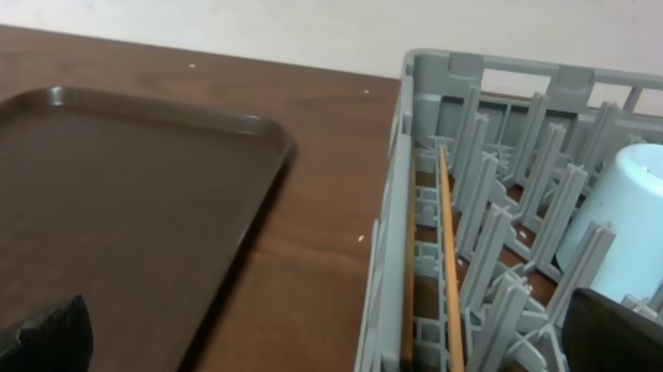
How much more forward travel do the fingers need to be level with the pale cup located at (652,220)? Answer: 14.7 centimeters.
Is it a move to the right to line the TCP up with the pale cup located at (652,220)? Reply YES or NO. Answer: YES.
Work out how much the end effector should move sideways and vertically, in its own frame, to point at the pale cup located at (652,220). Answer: Right: 17.7 centimeters, down: 6.5 centimeters.
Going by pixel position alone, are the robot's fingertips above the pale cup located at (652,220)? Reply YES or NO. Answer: NO.
